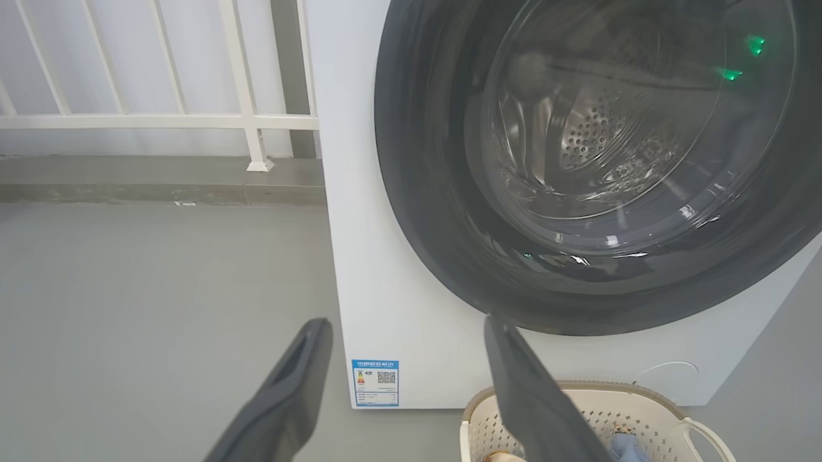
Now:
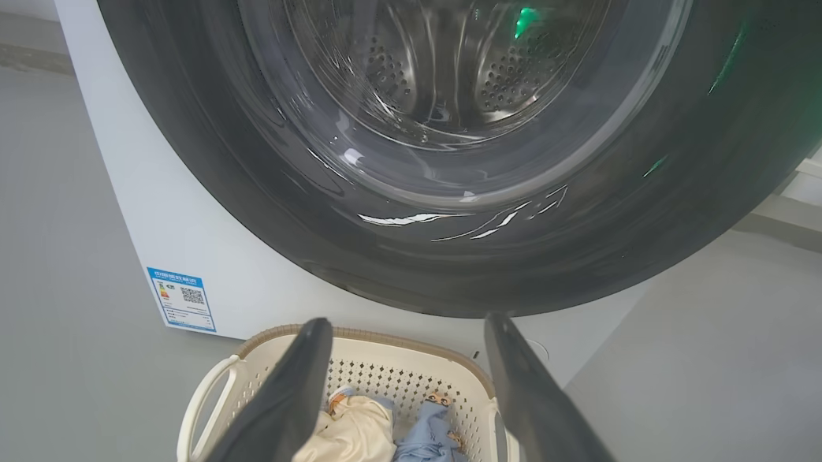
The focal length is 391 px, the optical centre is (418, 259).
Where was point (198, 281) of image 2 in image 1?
[395, 364]
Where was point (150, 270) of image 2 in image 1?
[353, 362]
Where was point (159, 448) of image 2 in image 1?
out of view
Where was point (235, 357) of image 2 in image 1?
[466, 422]
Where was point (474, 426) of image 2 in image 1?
[665, 448]
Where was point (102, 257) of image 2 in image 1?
[265, 358]
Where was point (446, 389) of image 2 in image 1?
[625, 420]
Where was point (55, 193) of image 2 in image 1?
[197, 307]
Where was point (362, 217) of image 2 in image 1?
[558, 285]
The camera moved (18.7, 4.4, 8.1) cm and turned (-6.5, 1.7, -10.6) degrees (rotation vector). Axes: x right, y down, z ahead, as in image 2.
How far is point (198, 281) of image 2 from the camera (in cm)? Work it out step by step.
Same point in image 1: (395, 364)
Lens distortion: small
Corrected for the turn = (395, 364) rotated by (6.5, -1.7, 10.6) degrees = (370, 311)
Parallax in x = 370 - 198 = 172 px
Pixels from centre = 370 - 418 = -48 px
Depth = (focal length * move right - pixels from centre * move ahead) / parallax = (391 * 18.7 - (-48) * 8.1) / 172 = (7311.7 - (-388.8)) / 172 = 7700.5 / 172 = 44.8 cm
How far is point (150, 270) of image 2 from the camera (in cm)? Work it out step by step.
Same point in image 1: (353, 362)
Lens distortion: small
Corrected for the turn = (353, 362) rotated by (6.5, -1.7, 10.6) degrees = (329, 302)
Parallax in x = 329 - 150 = 179 px
Pixels from centre = 329 - 418 = -89 px
Depth = (focal length * move right - pixels from centre * move ahead) / parallax = (391 * 18.7 - (-89) * 8.1) / 179 = (7311.7 - (-720.9)) / 179 = 8032.6 / 179 = 44.9 cm
